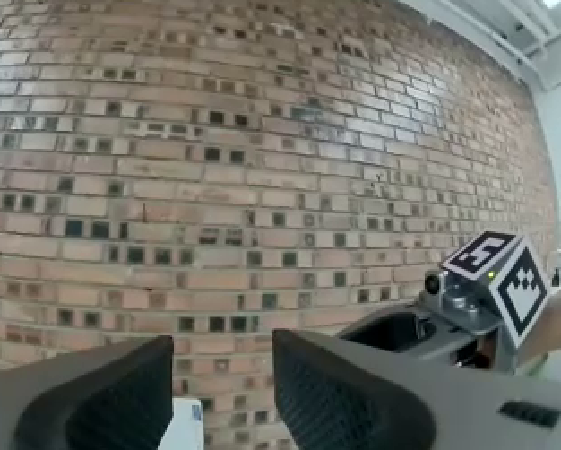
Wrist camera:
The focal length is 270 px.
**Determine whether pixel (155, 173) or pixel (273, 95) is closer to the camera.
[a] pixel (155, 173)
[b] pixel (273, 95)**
a

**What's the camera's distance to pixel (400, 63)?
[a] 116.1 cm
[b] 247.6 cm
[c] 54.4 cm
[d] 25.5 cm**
a

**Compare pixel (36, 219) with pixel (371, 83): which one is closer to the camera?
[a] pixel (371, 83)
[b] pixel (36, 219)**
b

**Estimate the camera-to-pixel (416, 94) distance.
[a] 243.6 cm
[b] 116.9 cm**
b

